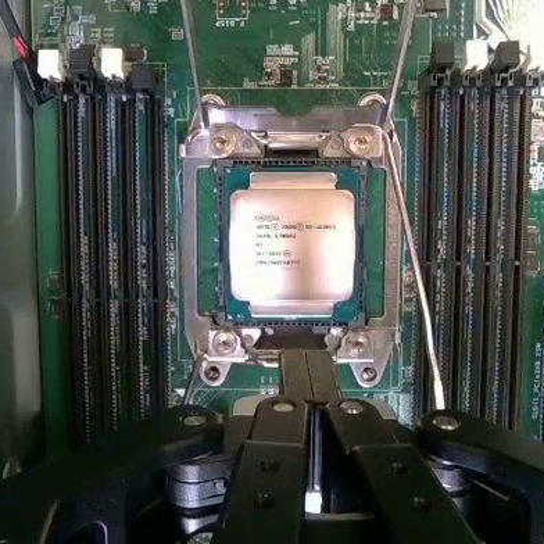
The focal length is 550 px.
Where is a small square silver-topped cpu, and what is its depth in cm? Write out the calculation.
Pixel: (293, 221)
Edge pixels: (292, 172), (292, 317)
Size in pixels = 317 - 172 = 145 px
Physical size ≈ 5.0 cm
Depth = focal length * physical size / size in pixels = 550 * 5.0 / 145 = 19.0 cm
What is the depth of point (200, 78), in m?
0.192
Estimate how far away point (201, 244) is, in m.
0.193
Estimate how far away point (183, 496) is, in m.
0.097
